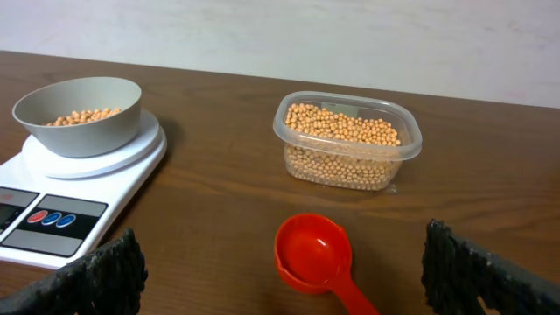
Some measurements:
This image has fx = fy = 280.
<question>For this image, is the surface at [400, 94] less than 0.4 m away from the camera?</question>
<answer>Nope</answer>
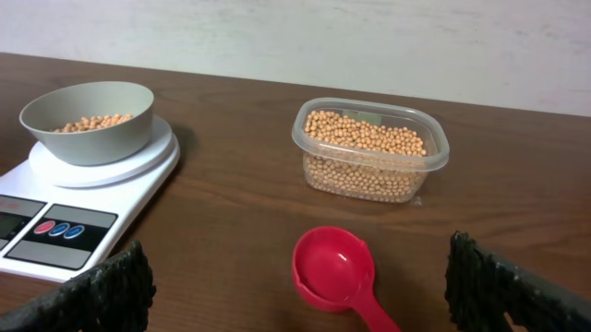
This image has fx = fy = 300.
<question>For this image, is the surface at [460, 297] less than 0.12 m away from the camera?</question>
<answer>Yep</answer>
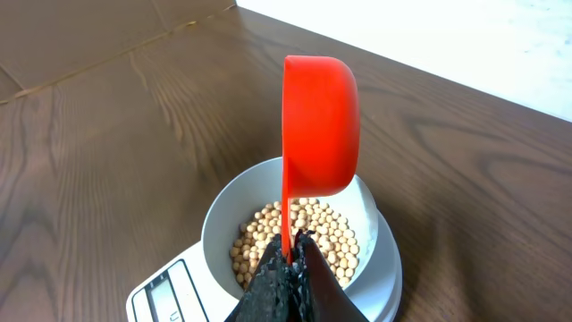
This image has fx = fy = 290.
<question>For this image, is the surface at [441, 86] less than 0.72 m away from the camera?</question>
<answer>Yep</answer>
